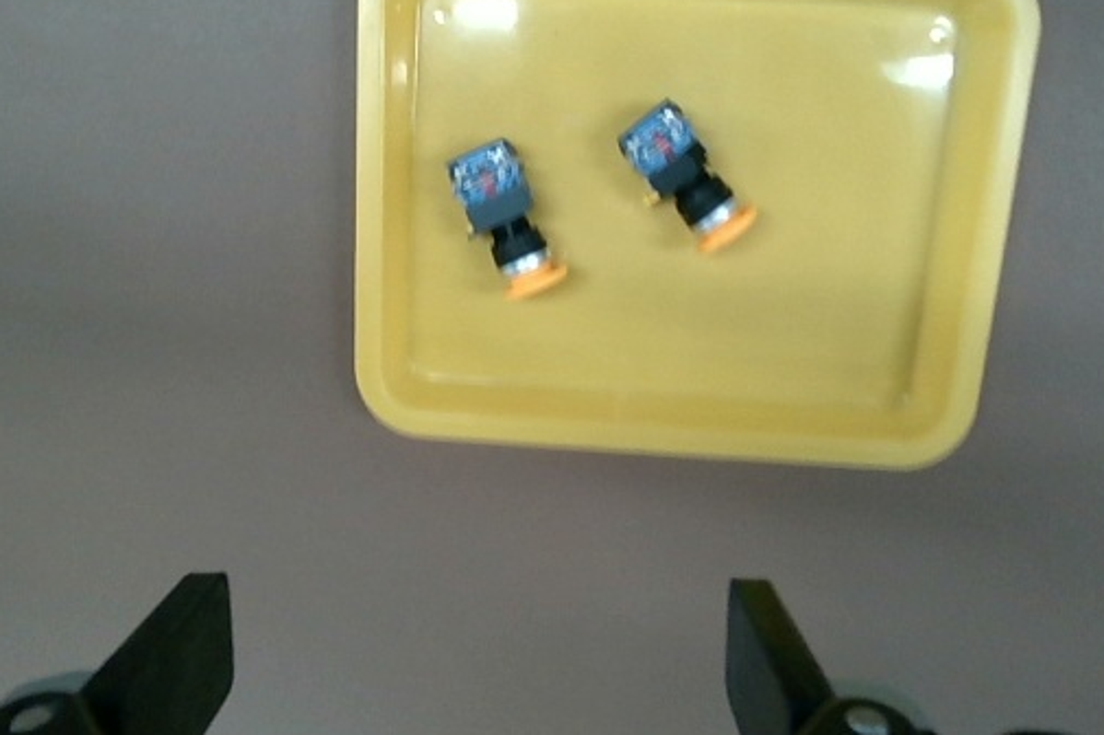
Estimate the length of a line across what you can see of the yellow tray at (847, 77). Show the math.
Actual span ~ 33.3 cm
Edges: (358, 178), (1006, 213)
Apparent span = sqrt((1006 - 358)**2 + (213 - 178)**2) = 649 px
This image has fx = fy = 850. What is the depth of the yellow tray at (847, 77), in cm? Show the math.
Distance = focal length * actual span / apparent span = 850 * 33.3 / 649 = 43.6 cm
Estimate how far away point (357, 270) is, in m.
0.45
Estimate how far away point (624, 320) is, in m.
0.48
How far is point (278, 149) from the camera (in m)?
0.46
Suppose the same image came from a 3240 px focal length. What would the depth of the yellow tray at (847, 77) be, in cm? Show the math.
Distance = focal length * actual span / apparent span = 3240 * 33.3 / 649 = 166.2 cm
